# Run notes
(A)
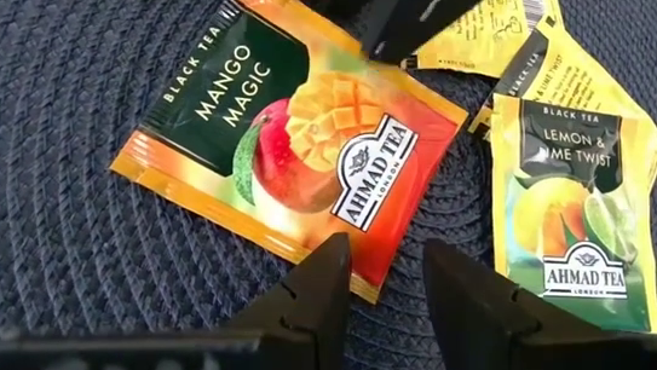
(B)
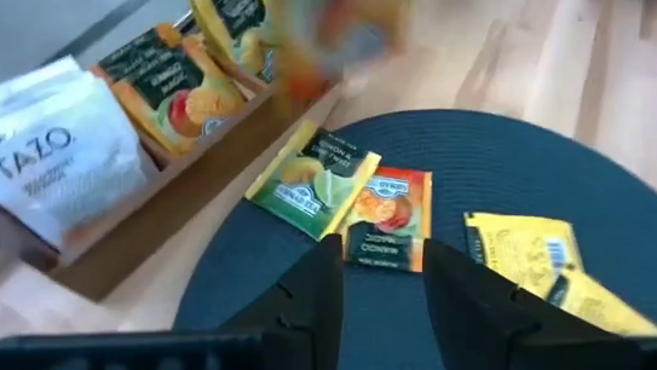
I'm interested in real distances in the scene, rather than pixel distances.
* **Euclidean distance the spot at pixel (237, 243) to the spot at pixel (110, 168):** 3 inches.
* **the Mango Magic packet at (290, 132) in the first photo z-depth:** 4 inches.
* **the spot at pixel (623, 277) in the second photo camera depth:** 10 inches.
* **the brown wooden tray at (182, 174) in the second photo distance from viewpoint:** 9 inches.
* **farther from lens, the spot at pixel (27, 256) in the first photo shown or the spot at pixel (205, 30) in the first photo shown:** The spot at pixel (205, 30) in the first photo shown.
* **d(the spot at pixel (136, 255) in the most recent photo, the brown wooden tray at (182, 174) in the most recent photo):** 2 inches.
